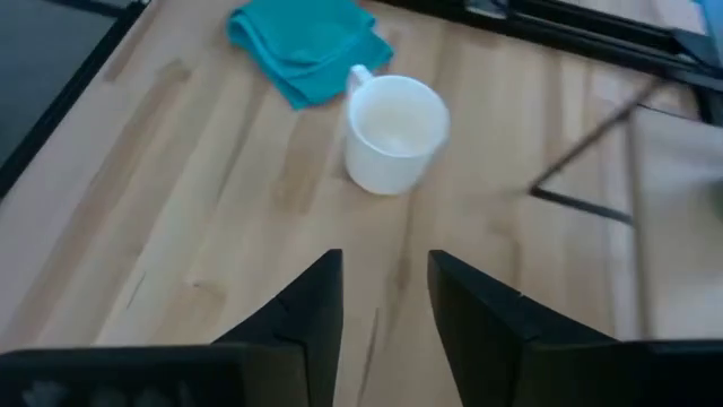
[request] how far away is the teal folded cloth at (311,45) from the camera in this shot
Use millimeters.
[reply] The teal folded cloth at (311,45) sits about 435 mm away.
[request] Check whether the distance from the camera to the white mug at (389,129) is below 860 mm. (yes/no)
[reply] Yes
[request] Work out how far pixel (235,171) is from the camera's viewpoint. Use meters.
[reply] It's 0.38 m away.
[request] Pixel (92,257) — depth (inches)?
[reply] 13 in.
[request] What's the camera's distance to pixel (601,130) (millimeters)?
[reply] Approximately 305 mm.
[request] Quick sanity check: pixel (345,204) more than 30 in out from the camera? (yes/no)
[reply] No
